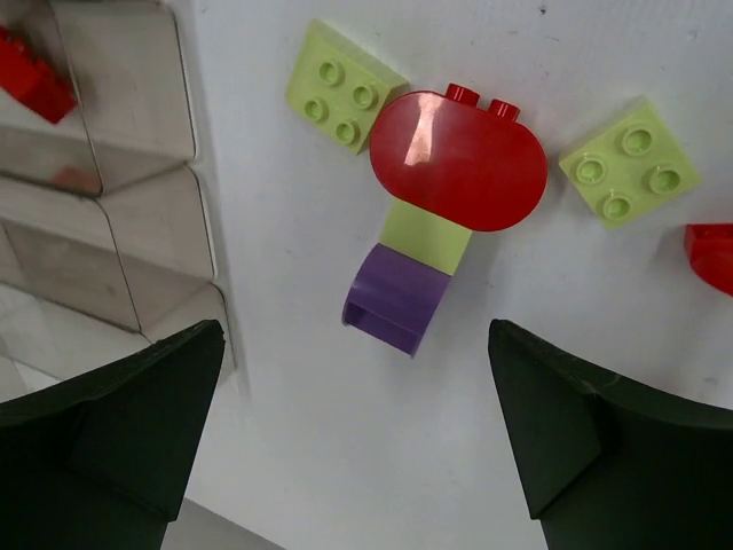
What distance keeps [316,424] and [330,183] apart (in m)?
0.179

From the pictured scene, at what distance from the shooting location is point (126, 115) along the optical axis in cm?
25.0

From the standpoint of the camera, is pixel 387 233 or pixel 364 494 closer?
pixel 387 233

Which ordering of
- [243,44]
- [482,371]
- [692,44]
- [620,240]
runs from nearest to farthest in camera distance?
[692,44] → [620,240] → [243,44] → [482,371]

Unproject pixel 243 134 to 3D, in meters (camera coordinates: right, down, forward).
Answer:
(-0.064, -0.074, 0.225)

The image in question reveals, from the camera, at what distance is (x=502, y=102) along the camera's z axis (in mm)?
148

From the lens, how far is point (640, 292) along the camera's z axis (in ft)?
0.598

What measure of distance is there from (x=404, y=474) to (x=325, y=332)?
0.117 meters

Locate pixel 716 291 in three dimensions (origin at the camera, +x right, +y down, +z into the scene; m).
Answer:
(0.133, 0.004, 0.170)

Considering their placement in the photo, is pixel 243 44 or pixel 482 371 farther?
pixel 482 371

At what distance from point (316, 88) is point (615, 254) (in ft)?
0.451

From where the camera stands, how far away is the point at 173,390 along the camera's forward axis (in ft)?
0.382

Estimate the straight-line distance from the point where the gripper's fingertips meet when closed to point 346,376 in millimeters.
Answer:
138

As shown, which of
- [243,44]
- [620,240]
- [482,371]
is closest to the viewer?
[620,240]

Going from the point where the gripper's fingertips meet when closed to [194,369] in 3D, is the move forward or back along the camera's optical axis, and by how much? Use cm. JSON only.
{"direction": "back", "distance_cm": 2.0}

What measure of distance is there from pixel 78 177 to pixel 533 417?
23.2cm

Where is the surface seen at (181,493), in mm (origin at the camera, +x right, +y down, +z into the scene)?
(-51, 58, 121)

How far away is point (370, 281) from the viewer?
0.165 meters

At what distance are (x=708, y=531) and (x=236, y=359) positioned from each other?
0.296m

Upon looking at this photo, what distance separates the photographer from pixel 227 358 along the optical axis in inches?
12.30

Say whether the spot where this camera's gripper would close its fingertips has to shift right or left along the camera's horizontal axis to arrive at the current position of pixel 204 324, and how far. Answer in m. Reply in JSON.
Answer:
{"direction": "left", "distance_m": 0.047}

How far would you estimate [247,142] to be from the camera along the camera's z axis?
226 mm

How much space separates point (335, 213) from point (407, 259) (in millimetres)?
69

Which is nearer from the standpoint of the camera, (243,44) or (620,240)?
(620,240)

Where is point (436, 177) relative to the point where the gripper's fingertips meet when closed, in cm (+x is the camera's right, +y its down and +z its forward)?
(2.9, -5.3, 0.7)

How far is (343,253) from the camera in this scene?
0.235 metres

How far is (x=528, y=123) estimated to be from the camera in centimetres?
16.9
